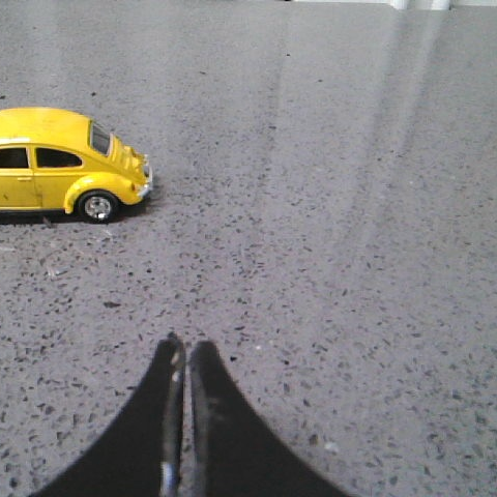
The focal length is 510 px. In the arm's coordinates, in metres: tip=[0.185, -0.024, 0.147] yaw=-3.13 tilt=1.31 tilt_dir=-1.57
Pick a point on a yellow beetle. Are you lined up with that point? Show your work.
Yellow beetle: pixel (23, 165)
Where the gripper would land if it went straight down: (189, 469)
Error right in the picture ~ -0.068 m
Error up in the picture ~ 0.118 m
Picture right, in the arm's axes = (cos(yaw), sin(yaw)) = (cos(-3.13), sin(-3.13)) = (-1.000, -0.012)
Picture up, in the arm's axes = (-sin(yaw), cos(yaw)) = (0.012, -1.000)
Move = error right * picture right + error up * picture up = -0.068 * (-1.000, -0.012) + 0.118 * (0.012, -1.000) = (0.069, -0.117) m
Target = tip + move = (0.185, -0.024) + (0.069, -0.117) = (0.254, -0.141) m
Length of the move = sqrt(0.069**2 + (-0.117)**2) = 0.136 m
Lined up (within 0.02 m)? 0.136 >= 0.02, so no
